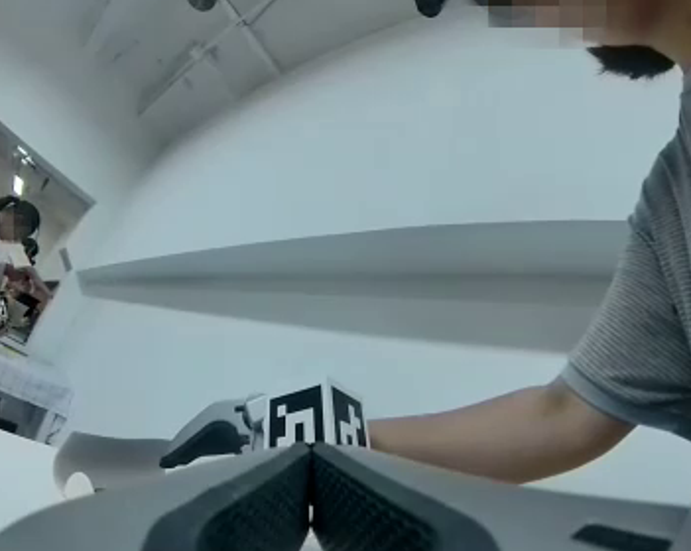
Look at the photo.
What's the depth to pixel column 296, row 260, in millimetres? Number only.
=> 753
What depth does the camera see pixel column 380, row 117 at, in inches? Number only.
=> 33.0
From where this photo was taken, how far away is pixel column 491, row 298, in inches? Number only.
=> 22.0
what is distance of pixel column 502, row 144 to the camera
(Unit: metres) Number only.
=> 0.559
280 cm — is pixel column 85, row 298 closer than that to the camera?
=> Yes
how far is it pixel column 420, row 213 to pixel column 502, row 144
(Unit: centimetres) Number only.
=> 23.9
